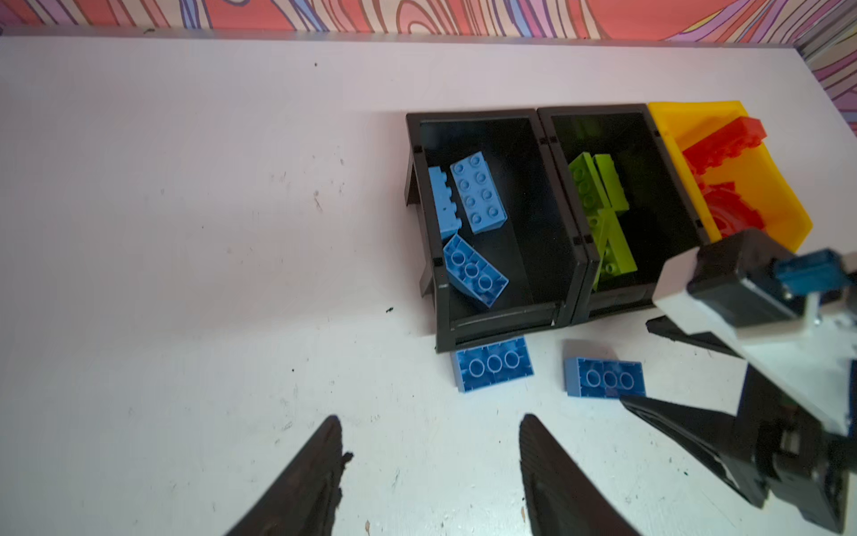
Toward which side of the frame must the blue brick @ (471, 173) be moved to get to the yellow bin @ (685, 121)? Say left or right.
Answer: right
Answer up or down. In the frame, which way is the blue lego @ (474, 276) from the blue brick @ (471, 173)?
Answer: down
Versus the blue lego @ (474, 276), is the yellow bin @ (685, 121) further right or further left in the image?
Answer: right
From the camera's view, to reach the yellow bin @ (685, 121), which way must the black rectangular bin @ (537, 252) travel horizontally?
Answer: right
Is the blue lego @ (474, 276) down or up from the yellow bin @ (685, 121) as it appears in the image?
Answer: down
